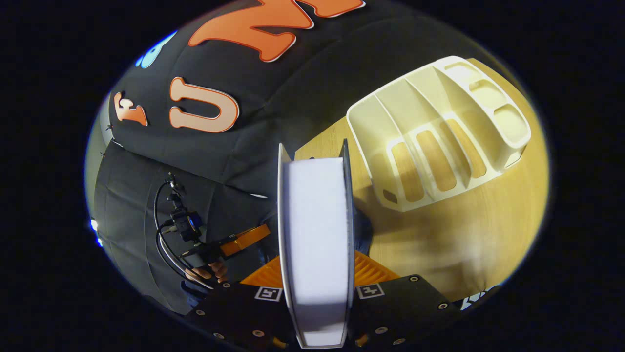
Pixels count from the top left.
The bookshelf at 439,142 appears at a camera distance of 29.2 cm.
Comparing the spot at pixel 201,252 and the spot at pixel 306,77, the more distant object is the spot at pixel 306,77.
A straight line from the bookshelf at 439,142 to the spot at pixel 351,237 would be 39.9 cm long.
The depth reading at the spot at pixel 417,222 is 29.9 cm.
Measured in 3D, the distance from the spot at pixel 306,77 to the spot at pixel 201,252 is 56.2 cm.
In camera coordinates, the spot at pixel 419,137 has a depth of 33.8 cm.
